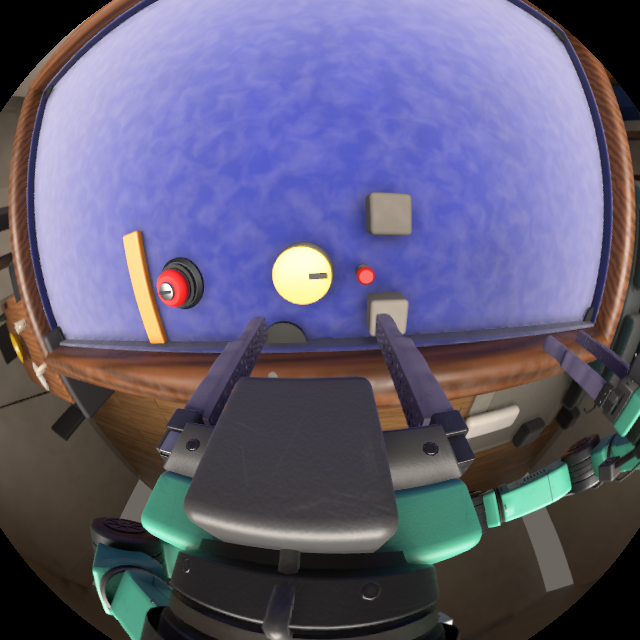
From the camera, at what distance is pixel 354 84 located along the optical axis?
0.851ft

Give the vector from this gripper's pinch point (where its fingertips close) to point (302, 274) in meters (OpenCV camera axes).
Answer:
(-0.029, -0.079, 0.206)

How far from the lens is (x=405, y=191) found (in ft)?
1.14

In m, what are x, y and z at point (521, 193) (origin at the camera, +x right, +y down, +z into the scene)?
(0.448, -0.281, 0.314)

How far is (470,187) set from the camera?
32.9 centimetres

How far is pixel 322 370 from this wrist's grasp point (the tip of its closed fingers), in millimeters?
239

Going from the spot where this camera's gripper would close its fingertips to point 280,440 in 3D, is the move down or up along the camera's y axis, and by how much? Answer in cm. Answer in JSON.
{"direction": "down", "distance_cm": 1.6}

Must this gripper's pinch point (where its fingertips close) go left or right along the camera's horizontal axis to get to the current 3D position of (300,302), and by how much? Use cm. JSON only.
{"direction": "left", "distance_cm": 3.4}

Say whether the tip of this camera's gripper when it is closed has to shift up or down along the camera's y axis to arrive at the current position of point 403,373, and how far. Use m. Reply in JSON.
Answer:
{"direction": "down", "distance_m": 0.021}

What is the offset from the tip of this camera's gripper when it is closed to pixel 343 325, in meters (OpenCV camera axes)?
(0.047, 0.007, 0.292)

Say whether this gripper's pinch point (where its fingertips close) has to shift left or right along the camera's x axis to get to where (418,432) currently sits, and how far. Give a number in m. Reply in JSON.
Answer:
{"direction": "right", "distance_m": 0.028}

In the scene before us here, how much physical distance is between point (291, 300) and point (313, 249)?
0.10m

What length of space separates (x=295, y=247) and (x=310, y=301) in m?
0.10

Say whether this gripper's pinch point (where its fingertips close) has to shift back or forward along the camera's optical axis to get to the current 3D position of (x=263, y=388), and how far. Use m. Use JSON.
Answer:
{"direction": "back", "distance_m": 0.122}

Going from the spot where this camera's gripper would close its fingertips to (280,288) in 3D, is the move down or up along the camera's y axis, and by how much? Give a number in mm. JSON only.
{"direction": "up", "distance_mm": 58}

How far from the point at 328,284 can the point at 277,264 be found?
0.302ft

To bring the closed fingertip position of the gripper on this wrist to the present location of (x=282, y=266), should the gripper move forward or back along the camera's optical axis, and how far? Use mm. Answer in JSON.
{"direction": "forward", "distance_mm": 201}

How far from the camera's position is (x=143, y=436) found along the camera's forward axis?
2116 mm

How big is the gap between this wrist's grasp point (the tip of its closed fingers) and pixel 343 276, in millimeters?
268

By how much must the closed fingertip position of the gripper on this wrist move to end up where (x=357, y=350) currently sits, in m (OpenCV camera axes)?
(0.072, 0.055, 0.269)
